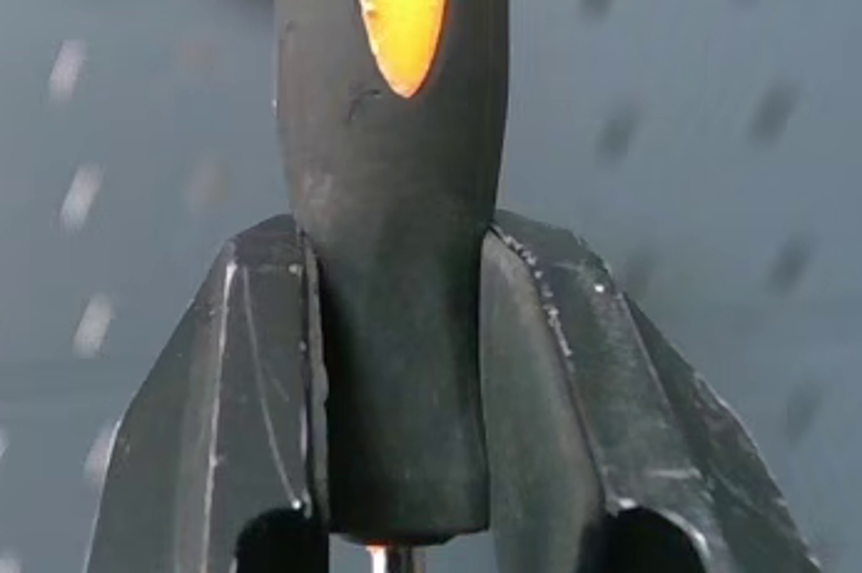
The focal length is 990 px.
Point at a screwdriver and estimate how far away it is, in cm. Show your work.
Pixel: (379, 36)
Opposite edges: (290, 199), (494, 199)
Size in pixels = 494 - 290 = 204 px
Real size: about 1.9 cm
Distance from the camera = focal length * real size / size in pixels = 990 * 1.9 / 204 = 9.2 cm
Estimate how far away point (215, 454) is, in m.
0.07
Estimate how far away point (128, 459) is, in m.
0.07
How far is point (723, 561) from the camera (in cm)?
5.9
